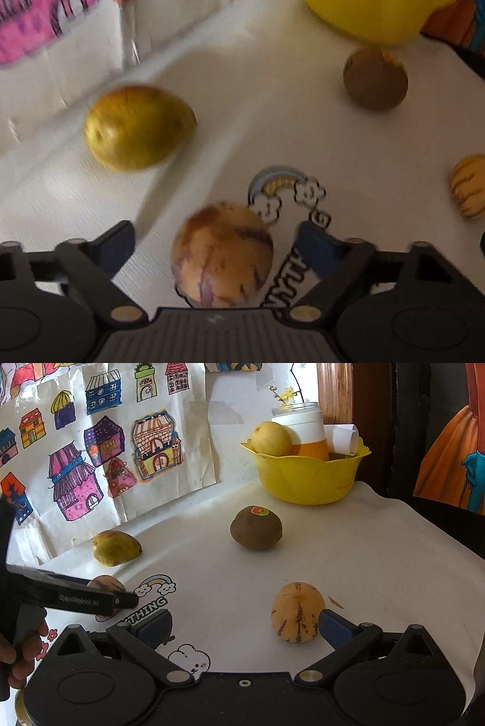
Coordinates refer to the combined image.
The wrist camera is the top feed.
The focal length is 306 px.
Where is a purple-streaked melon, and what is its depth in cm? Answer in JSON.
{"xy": [223, 253], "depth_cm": 11.8}
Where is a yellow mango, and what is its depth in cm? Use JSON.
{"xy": [138, 126], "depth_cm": 15.2}
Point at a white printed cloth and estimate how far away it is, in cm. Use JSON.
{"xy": [296, 122], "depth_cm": 22.9}
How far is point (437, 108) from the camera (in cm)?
26.8
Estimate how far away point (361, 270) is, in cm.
7.8
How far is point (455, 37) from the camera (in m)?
0.616
